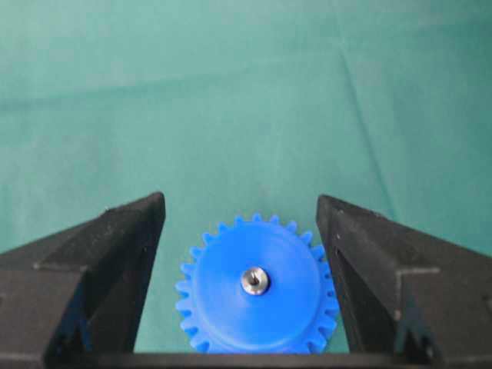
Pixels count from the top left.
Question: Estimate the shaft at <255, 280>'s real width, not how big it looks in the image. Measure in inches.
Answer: 0.5 inches

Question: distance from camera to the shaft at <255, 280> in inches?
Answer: 8.8 inches

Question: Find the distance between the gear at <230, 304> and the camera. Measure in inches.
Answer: 8.7 inches

